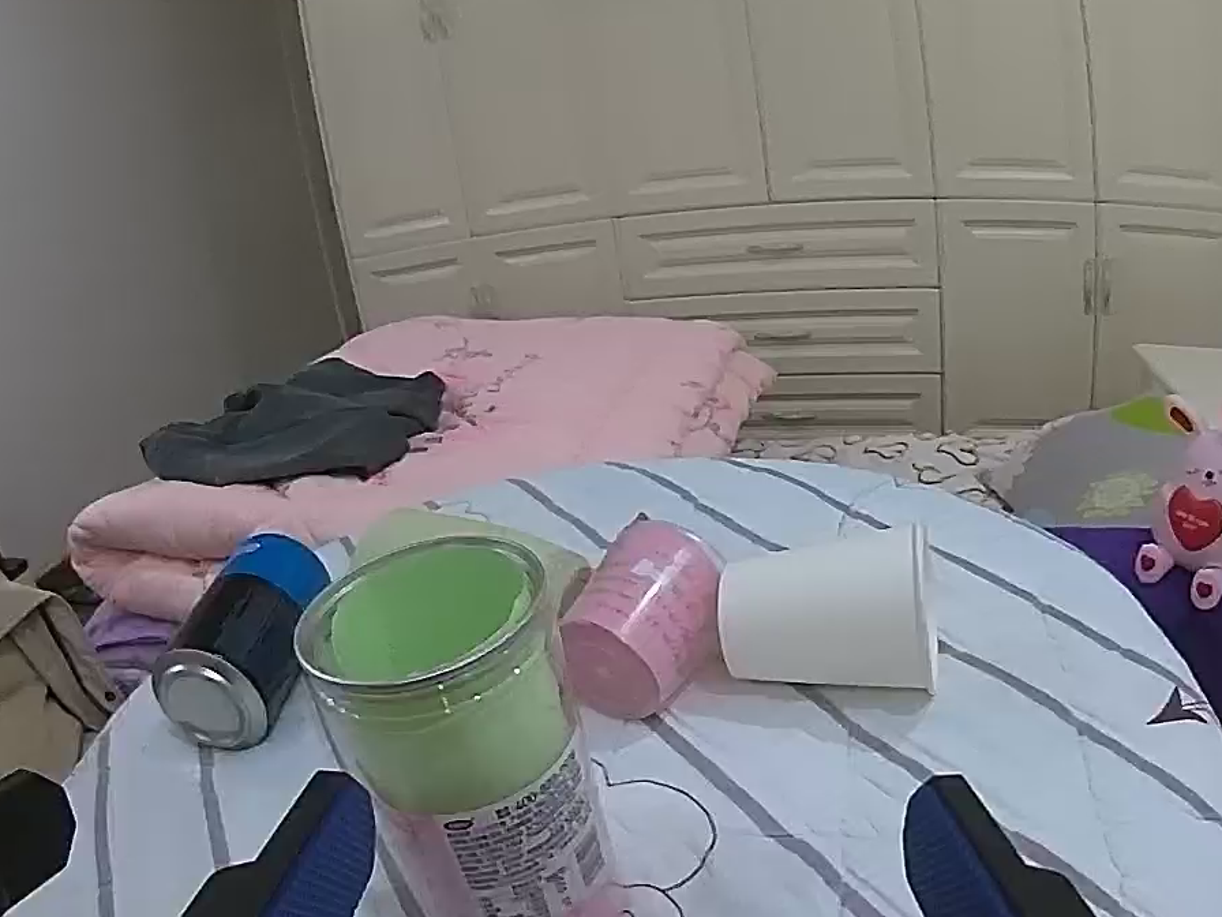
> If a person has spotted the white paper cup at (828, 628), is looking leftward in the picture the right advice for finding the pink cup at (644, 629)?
yes
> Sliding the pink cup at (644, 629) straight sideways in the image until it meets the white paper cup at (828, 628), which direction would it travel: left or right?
right
